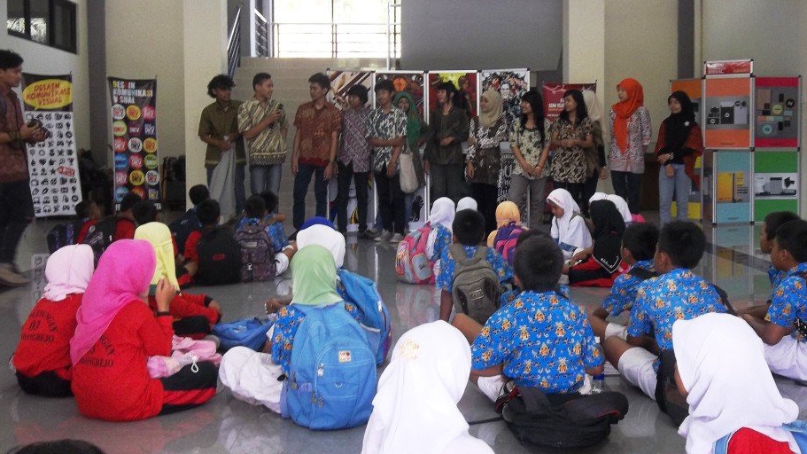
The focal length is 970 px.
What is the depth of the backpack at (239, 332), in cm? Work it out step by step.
Edge pixels: (213, 330), (270, 329)
Actual size ≈ 28.2 cm
Apparent size = √((270 − 213)² + (330 − 329)²) = 57 px
Depth = focal length × actual size ÷ apparent size = 970 × 28.2 ÷ 57 = 479.9 cm
